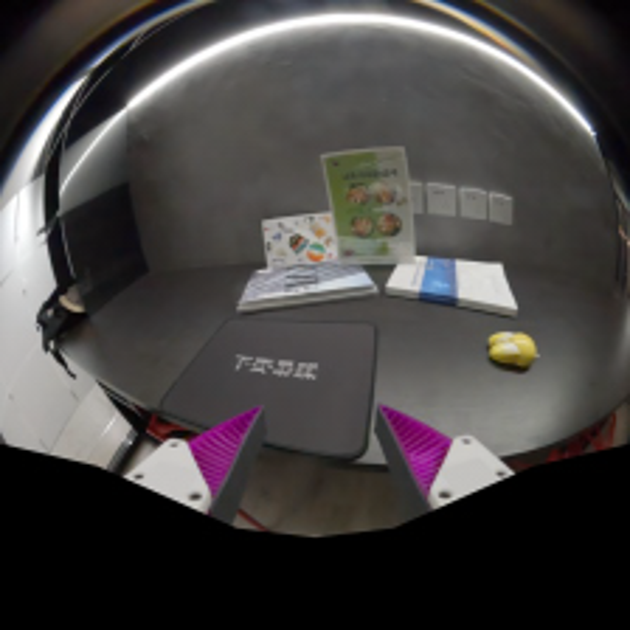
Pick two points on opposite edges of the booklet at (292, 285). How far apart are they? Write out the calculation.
Physical size ≈ 30.6 cm
Edges: (243, 292), (369, 275)
Size in the image = √((369 − 243)² + (292 − 275)²) = 127 px
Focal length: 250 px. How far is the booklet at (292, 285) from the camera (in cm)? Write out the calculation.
Depth = focal length × physical size ÷ size in the image = 250 × 30.6 ÷ 127 = 60.2 cm
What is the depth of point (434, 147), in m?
0.50
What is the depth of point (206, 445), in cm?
10.0
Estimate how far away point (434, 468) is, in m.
0.08
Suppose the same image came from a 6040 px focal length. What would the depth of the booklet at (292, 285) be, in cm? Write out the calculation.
Depth = focal length × physical size ÷ size in the image = 6040 × 30.6 ÷ 127 = 1455.3 cm
